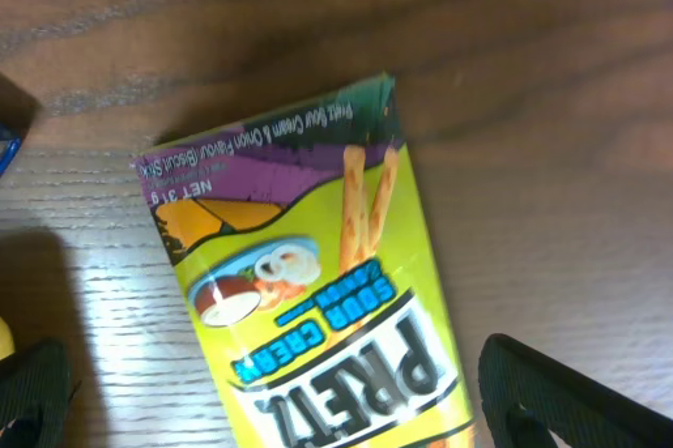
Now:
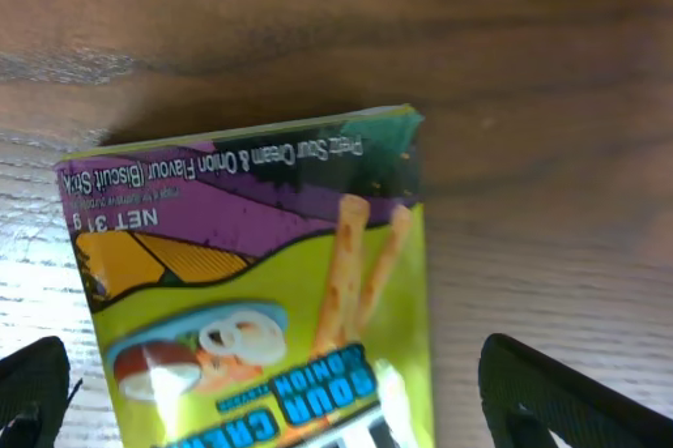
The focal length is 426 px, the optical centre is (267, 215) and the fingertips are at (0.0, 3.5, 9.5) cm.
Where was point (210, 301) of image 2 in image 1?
[259, 241]
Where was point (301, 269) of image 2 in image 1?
[322, 208]
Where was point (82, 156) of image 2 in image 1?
[151, 151]
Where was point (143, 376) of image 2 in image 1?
[217, 306]
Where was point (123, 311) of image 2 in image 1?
[196, 258]
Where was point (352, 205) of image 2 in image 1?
[352, 153]
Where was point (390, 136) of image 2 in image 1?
[372, 98]
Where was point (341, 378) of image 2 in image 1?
[366, 287]
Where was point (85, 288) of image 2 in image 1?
[166, 246]
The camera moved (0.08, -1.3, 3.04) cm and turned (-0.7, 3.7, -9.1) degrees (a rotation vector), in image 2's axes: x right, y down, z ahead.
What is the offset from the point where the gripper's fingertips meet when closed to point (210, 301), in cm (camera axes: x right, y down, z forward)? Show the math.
In image 1: (259, 241)
Lens distortion: small
Without the rotation = (259, 241) rotated by (0.7, -3.7, 9.1) degrees = (228, 232)
Parallax in y = 232 - 301 = -69 px
Pixels from centre = 232 - 215 = 17 px
Depth = (focal length * move down - pixels from centre * move ahead) / parallax = (426 * (-1.3) - 17 * 3.04) / (-69) = (-553.8 - 51.68) / (-69) = -605.48 / (-69) = 8.8 cm
Right of the camera = (x - centre x) * depth / focal length = (210 - 267) * 8.8 / 426 = -1.2 cm
Down from the camera = (y - centre y) * depth / focal length = (301 - 215) * 8.8 / 426 = 1.8 cm
From the fingertips = (right, down, depth) - fingertips = (-1.2, 1.8, 8.8) - (0.0, 3.5, 9.5) = (-1.2, -1.7, -0.7) cm
Is that point where the fingertips would close? no
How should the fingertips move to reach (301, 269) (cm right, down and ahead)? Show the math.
In image 1: (322, 208)
Lens distortion: small
Without the rotation = (322, 208) rotated by (0.7, -3.7, 9.1) degrees = (295, 209)
Parallax in y = 209 - 269 = -60 px
Pixels from centre = 209 - 215 = -6 px
Depth = (focal length * move down - pixels from centre * move ahead) / parallax = (426 * (-1.3) - (-6) * 3.04) / (-60) = (-553.8 - (-18.24)) / (-60) = -535.56 / (-60) = 8.9 cm
Right of the camera = (x - centre x) * depth / focal length = (301 - 267) * 8.9 / 426 = 0.7 cm
Down from the camera = (y - centre y) * depth / focal length = (269 - 215) * 8.9 / 426 = 1.1 cm
From the fingertips = (right, down, depth) - fingertips = (0.7, 1.1, 8.9) - (0.0, 3.5, 9.5) = (0.7, -2.4, -0.6) cm
Is that point where the fingertips would close? no
